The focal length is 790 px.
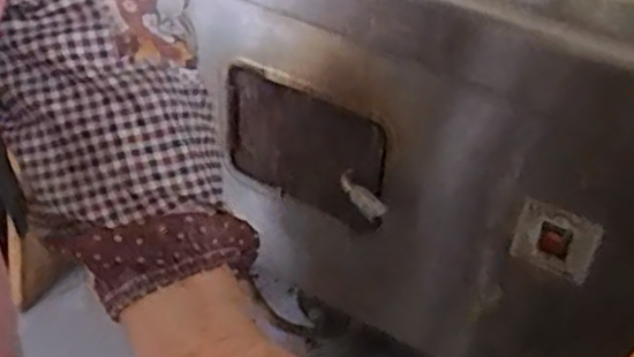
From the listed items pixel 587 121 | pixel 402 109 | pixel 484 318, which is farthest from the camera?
pixel 484 318

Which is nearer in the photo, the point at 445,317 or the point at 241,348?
the point at 241,348

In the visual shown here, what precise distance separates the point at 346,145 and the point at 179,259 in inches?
21.49

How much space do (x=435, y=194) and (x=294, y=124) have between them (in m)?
0.187

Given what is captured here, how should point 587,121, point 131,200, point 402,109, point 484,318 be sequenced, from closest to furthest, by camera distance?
point 131,200
point 587,121
point 402,109
point 484,318

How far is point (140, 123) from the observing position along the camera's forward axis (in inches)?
15.20

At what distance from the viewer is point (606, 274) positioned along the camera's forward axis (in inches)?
31.52

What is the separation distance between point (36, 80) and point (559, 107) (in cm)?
53.5

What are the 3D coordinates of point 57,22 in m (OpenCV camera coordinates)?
(-0.123, -0.074, 0.379)

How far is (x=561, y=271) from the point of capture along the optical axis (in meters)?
0.833

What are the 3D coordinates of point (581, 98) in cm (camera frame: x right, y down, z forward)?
(25.4, -7.7, 74.9)

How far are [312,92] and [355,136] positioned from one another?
7.0 centimetres

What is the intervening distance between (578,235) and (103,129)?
55.5cm

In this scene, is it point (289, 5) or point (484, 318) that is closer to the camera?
point (289, 5)

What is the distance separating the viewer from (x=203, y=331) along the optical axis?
1.277 ft

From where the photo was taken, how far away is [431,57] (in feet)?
2.607

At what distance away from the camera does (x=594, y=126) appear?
755 mm

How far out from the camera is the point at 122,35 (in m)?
0.386

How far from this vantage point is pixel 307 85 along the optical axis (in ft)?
2.966

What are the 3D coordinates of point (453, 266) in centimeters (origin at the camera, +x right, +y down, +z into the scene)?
(16.4, 10.6, 93.4)

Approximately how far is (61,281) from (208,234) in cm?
130.8

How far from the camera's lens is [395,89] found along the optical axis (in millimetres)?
834

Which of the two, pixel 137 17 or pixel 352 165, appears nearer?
pixel 137 17
